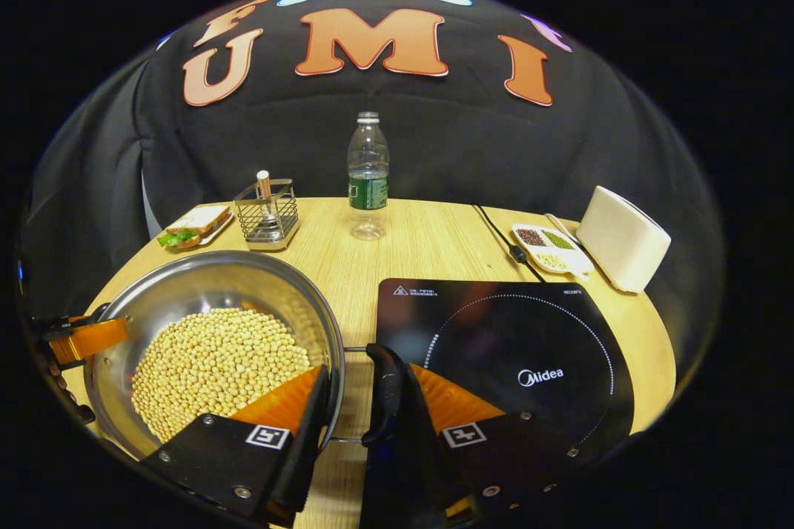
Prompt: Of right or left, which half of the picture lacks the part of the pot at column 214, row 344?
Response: right

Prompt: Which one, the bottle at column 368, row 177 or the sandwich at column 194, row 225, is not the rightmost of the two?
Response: the sandwich

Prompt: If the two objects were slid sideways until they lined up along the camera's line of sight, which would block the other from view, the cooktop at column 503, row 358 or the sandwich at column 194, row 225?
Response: the cooktop

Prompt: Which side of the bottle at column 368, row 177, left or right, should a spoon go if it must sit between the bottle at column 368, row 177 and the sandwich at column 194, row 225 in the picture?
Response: left

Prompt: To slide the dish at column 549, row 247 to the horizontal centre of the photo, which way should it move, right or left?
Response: left

